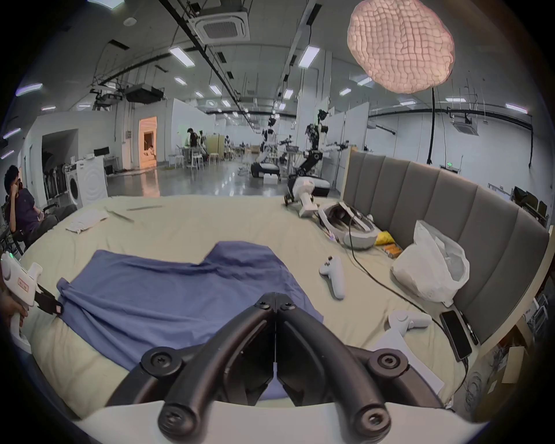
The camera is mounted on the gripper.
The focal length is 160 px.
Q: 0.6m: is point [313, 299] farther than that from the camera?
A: no
